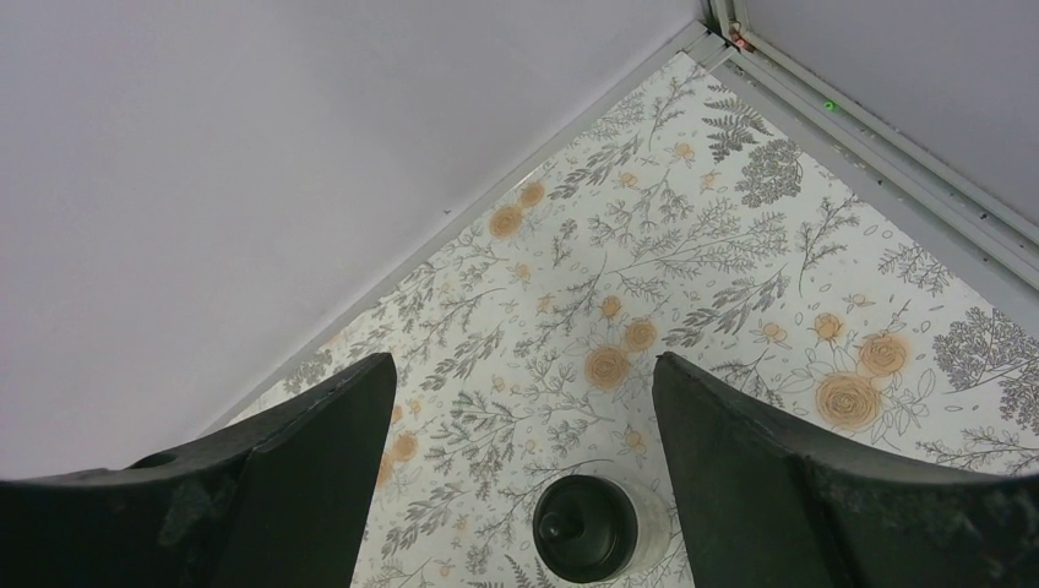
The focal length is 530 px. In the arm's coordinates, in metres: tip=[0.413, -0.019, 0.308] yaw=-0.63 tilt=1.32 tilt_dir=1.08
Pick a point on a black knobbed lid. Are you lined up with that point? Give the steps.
Black knobbed lid: pixel (586, 523)
Spot straight below the gripper: (714, 469)
Offset right in the image ≈ -0.060 m
Offset up in the image ≈ -0.039 m
Image right, in the arm's axes = (cos(yaw), sin(yaw)) = (cos(-0.63), sin(-0.63)) = (0.808, -0.589)
Image up, in the arm's axes = (-sin(yaw), cos(yaw)) = (0.589, 0.808)
Move = offset right × image right + offset up × image up = -0.060 × (0.808, -0.589) + (-0.039) × (0.589, 0.808) = (-0.071, 0.004) m
Goal = tip + move = (0.413, -0.019) + (-0.071, 0.004) = (0.342, -0.015) m
Length of the move = √((-0.071)² + 0.004²) = 0.071 m
Lined up (within 0.02 m)? 0.071 ≥ 0.02, so no
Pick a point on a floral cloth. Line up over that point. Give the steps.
Floral cloth: pixel (683, 241)
Spot straight below the gripper: (714, 469)
Offset right in the image ≈ 0.000 m
Offset up in the image ≈ 0.194 m
Image right, in the arm's axes = (cos(yaw), sin(yaw)) = (cos(-0.63), sin(-0.63)) = (0.808, -0.589)
Image up, in the arm's axes = (-sin(yaw), cos(yaw)) = (0.589, 0.808)
Move = offset right × image right + offset up × image up = 0.000 × (0.808, -0.589) + 0.194 × (0.589, 0.808) = (0.114, 0.157) m
Goal = tip + move = (0.413, -0.019) + (0.114, 0.157) = (0.527, 0.138) m
Length of the move = √(0.114² + 0.157²) = 0.194 m
Lined up before the move (within 0.02 m)? 0.194 ≥ 0.02, so no
